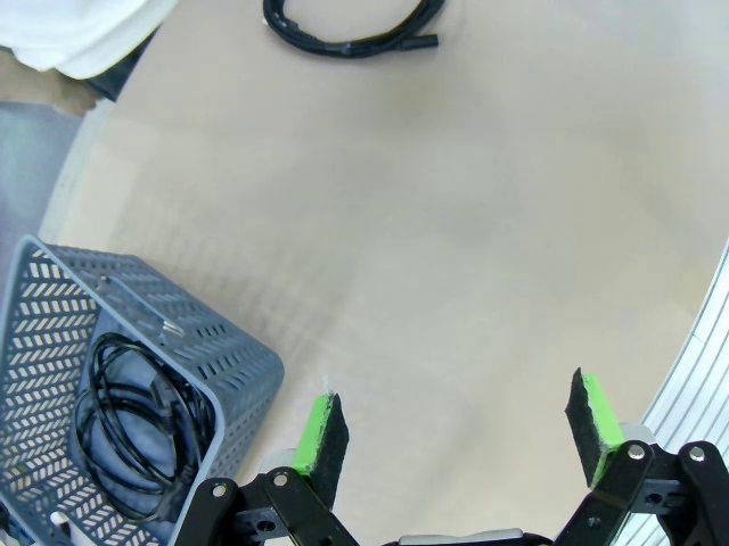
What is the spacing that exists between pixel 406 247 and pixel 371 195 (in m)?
0.05

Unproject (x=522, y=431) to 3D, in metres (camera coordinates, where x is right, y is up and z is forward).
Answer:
(0.127, -0.124, 0.306)

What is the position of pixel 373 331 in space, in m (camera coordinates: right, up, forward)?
(0.005, -0.041, 0.323)

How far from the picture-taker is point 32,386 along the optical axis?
297 millimetres

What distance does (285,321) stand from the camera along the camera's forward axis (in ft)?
1.10

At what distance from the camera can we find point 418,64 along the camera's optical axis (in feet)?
1.02

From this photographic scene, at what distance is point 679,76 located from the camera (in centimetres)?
26.9

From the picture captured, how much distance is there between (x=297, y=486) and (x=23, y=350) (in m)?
0.34

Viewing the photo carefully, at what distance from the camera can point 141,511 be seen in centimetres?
36.4

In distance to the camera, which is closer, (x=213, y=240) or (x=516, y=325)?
(x=516, y=325)

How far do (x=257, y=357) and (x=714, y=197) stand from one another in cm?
41.8

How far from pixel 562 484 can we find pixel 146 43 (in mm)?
607

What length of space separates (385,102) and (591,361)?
268 millimetres

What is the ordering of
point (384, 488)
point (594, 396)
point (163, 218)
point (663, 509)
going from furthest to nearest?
point (163, 218)
point (384, 488)
point (594, 396)
point (663, 509)

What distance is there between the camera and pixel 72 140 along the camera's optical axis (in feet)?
4.90

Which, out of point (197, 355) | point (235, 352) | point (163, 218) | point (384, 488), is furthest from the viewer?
point (163, 218)

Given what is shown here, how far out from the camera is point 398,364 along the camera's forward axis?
321 millimetres

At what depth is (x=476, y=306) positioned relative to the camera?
0.31m

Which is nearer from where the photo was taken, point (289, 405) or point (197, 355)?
point (197, 355)

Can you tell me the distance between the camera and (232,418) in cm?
22.6

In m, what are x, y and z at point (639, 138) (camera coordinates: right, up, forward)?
(0.230, 0.119, 0.282)

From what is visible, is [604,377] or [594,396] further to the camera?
[604,377]

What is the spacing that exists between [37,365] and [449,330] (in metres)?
0.38
